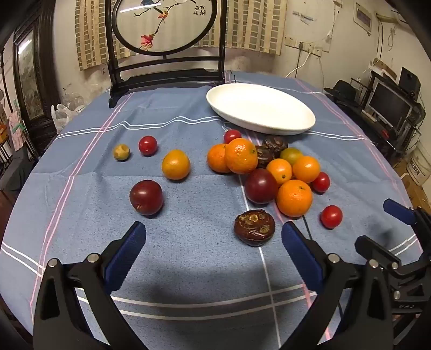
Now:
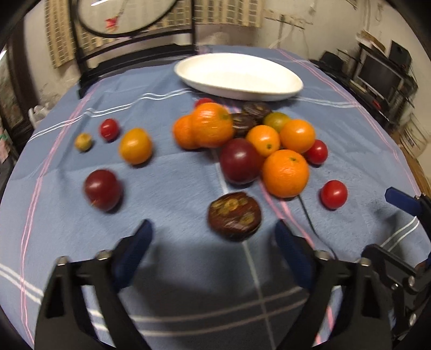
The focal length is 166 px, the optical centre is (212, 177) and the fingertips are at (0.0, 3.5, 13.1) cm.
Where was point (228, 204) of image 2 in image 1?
[251, 218]
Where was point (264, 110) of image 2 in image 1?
[281, 144]
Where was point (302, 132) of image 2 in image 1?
[310, 167]
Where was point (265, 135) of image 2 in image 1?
[281, 167]
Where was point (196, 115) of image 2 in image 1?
[232, 148]
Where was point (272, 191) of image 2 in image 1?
[283, 211]
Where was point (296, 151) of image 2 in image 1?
[304, 181]
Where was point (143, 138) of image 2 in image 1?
[184, 160]
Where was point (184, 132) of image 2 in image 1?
[218, 159]
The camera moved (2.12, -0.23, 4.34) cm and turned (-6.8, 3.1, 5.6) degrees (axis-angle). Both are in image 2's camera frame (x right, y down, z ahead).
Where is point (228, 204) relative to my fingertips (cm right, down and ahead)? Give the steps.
Same point in image 1: (251, 218)
Lens distortion: small
Corrected for the turn = (251, 218) rotated by (6.8, -3.1, -5.6) degrees = (244, 194)
Shift in x = 244 - 228 = 16 px
Pixels from centre = 244 - 212 = 32 px
Depth = (focal length × move right - pixels from centre × move ahead) / shift = (166 × 2.12 - 32 × 4.34) / 16 = (351.92 - 138.88) / 16 = 213.04 / 16 = 13.3 cm
Right of the camera = (x - centre x) × depth / focal length = (228 - 212) × 13.3 / 166 = 1.3 cm
Down from the camera = (y - centre y) × depth / focal length = (204 - 177) × 13.3 / 166 = 2.2 cm
From the fingertips = (right, down, depth) - fingertips = (1.3, 2.2, 13.3) - (0.0, 3.5, 13.1) = (1.3, -1.3, 0.2) cm
Is that point where the fingertips would close? maybe
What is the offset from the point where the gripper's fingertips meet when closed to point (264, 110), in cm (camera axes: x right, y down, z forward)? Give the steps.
Same point in image 1: (281, 144)
Lens distortion: small
Corrected for the turn = (281, 144) rotated by (6.8, -3.1, -5.6) degrees = (268, 118)
Shift in y = 118 - 110 = 8 px, too small to triangulate
Depth ≈ 20.3 cm
Right of the camera ≈ 7.0 cm
Down from the camera ≈ -9.0 cm
From the fingertips = (right, down, depth) - fingertips = (7.0, -9.0, 20.3) - (0.0, 3.5, 13.1) = (7.0, -12.5, 7.2) cm
Is that point where the fingertips would close? no
